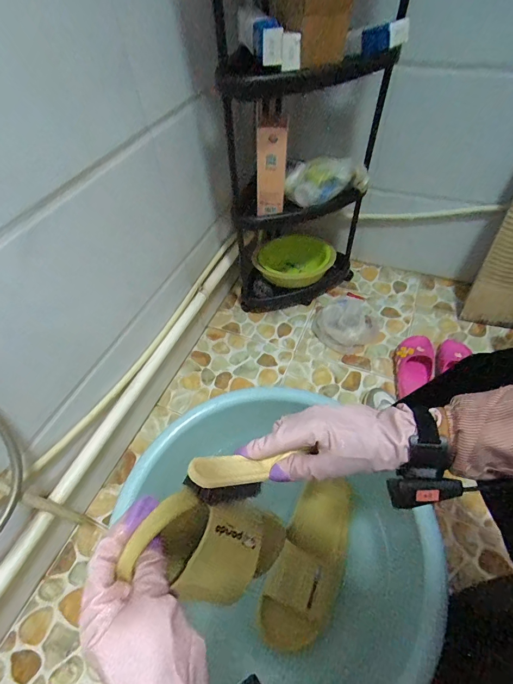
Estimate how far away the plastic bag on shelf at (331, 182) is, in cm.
84.0
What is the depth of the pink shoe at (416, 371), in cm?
94.3
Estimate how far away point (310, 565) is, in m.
0.497
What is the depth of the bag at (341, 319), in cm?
102.9
